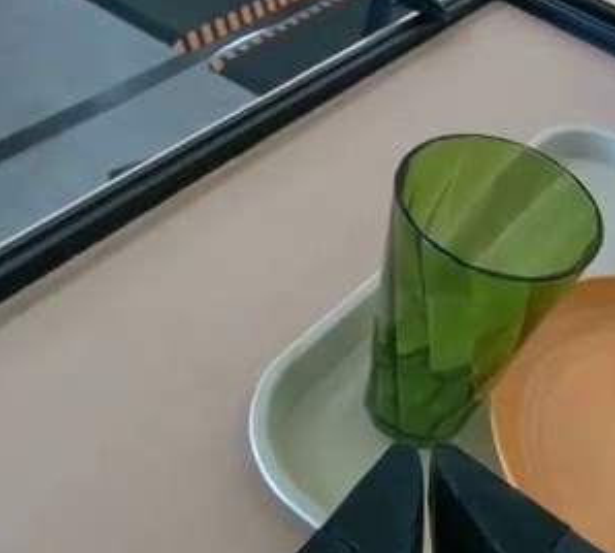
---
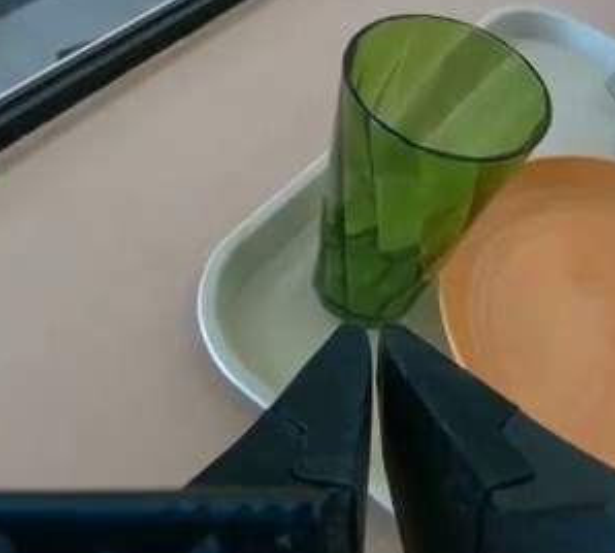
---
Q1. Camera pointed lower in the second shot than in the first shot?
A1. Yes.

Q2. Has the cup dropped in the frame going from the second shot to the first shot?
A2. Yes.

